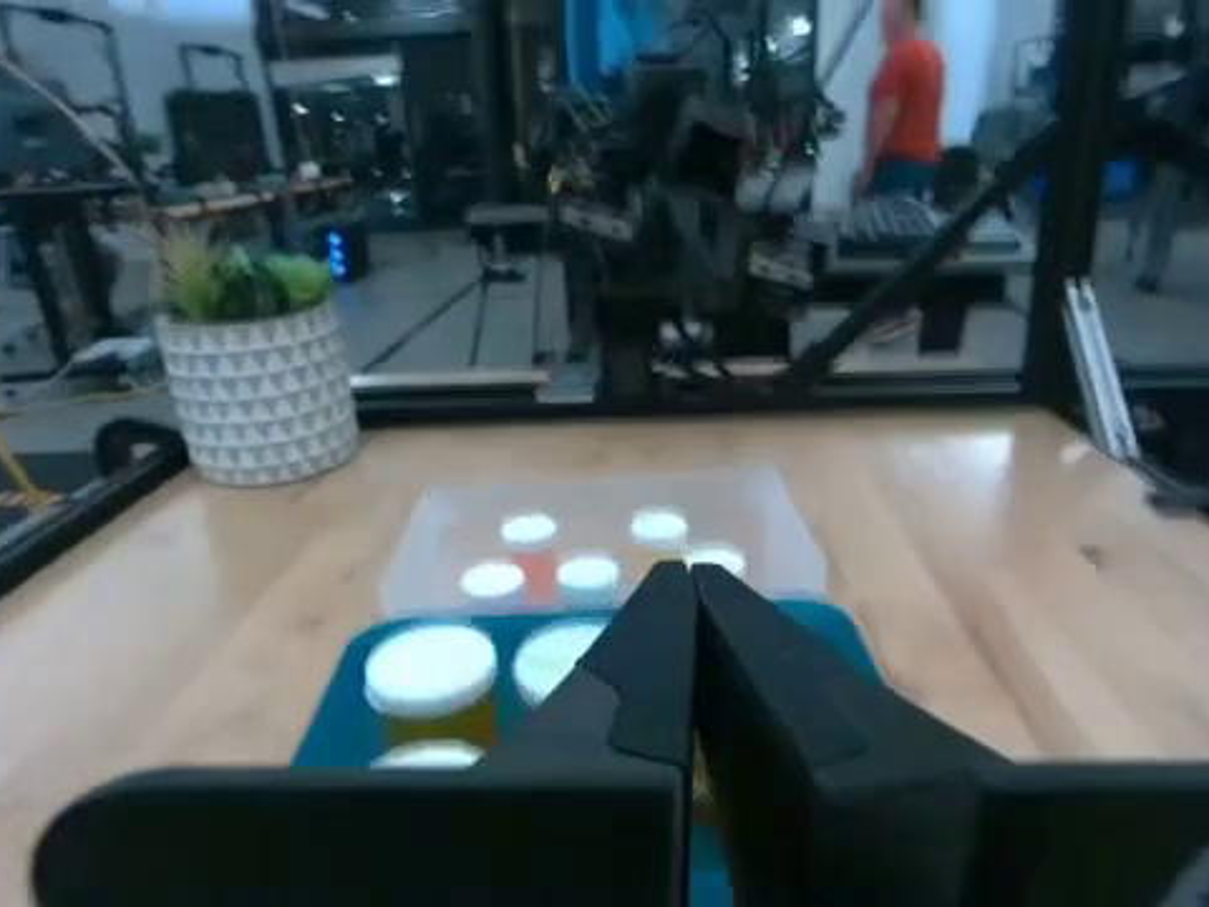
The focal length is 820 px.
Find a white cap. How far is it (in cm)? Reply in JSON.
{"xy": [429, 666], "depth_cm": 27.8}
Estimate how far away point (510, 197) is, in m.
1.198
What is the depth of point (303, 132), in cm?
517.0
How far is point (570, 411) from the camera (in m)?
0.720
